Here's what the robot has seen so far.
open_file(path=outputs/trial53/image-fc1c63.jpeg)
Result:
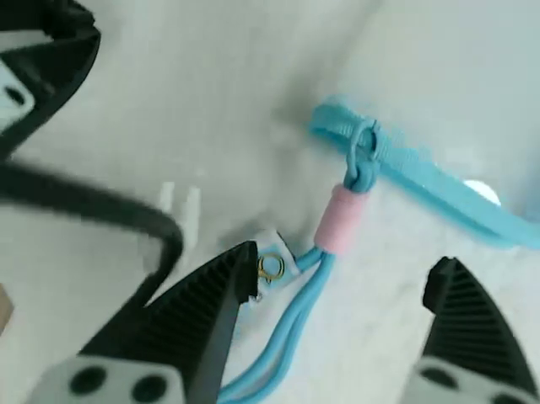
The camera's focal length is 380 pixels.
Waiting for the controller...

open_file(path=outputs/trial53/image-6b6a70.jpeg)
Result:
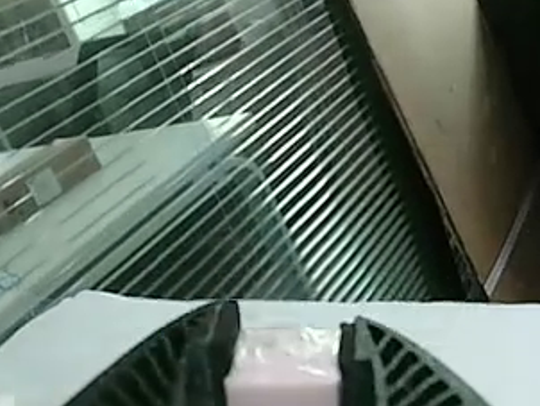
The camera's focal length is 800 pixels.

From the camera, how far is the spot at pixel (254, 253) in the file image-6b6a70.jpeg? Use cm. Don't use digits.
One hundred sixteen centimetres.
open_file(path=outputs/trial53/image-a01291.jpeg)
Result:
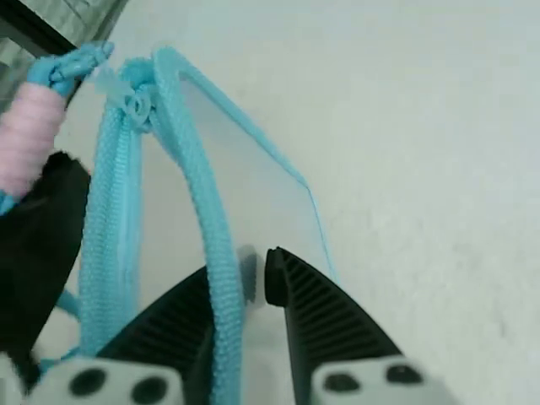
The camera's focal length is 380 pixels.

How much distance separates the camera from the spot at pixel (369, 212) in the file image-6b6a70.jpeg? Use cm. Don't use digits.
One hundred thirty-eight centimetres.
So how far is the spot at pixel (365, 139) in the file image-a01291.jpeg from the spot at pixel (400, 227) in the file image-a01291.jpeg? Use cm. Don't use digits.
Ten centimetres.
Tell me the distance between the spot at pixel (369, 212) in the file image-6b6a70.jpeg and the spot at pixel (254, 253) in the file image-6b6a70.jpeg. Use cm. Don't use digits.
Thirty centimetres.
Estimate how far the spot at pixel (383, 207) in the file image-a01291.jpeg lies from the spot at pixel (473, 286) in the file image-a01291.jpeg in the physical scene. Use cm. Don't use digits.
Ten centimetres.
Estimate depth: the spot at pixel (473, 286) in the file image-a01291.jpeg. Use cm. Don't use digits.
Thirty-one centimetres.
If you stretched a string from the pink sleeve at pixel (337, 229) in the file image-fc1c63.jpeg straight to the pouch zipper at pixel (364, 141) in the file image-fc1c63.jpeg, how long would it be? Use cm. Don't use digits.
Four centimetres.
